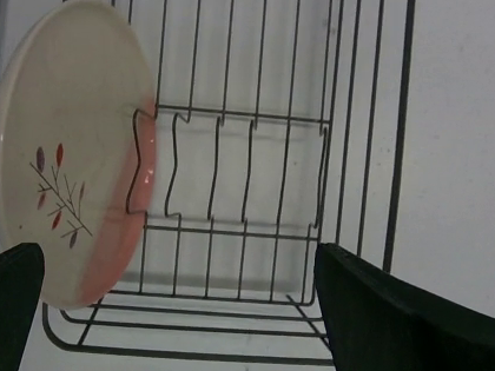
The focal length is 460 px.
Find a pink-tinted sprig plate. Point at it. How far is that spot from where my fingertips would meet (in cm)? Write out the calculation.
Where the fingertips would meet: pixel (177, 252), depth ~ 14.9 cm
Pink-tinted sprig plate: pixel (68, 148), depth ~ 28.1 cm
Forward = object depth - fingertip depth = 28.1 - 14.9 = 13.2 cm
Right of the fingertips ~ -7.1 cm
Down from the fingertips ~ -4.9 cm
Straight-line distance = sqrt(forward**2 + right**2 + down**2) = sqrt(13.2**2 + (-7.1)**2 + (-4.9)**2) = 15.8 cm
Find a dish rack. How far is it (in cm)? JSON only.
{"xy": [286, 54], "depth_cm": 43.1}
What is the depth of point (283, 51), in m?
0.431
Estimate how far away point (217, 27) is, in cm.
42.5
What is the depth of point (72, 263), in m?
0.301
